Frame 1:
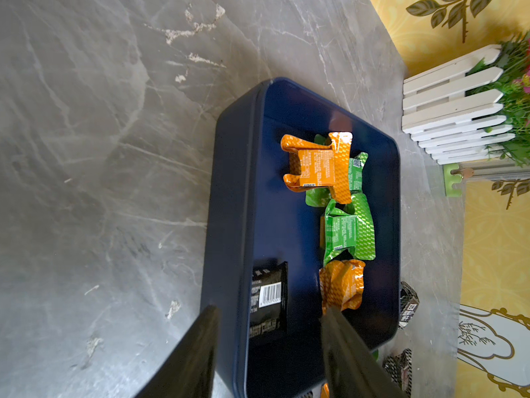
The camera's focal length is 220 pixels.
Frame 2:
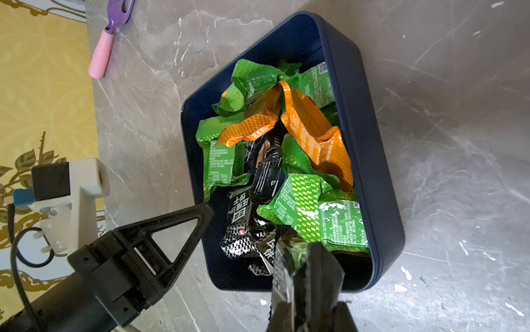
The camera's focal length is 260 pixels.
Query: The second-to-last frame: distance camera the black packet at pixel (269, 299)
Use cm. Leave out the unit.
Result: 17.8
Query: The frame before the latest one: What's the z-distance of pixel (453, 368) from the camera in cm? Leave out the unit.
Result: 51.1
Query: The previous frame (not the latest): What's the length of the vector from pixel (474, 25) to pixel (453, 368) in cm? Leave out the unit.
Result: 65.3
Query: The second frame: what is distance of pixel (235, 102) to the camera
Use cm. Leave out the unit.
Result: 24.0
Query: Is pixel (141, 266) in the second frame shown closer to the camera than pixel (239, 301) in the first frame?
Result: no
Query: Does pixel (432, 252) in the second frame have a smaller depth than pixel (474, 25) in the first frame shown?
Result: yes
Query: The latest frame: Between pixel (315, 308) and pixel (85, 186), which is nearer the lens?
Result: pixel (315, 308)
